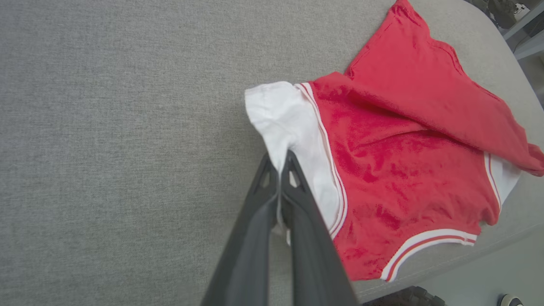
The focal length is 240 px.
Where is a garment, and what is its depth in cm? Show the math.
Position in the image: (405, 139)
Edges: (347, 67), (467, 244)
Span in pixels = sqrt((467 - 347)**2 + (244 - 67)**2) = 214 px
Physical span ~ 24.6 cm
Depth = focal length * physical span / span in pixels = 240 * 24.6 / 214 = 27.6 cm
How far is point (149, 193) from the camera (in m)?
0.17
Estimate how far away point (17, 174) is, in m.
0.15
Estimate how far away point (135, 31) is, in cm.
20.4
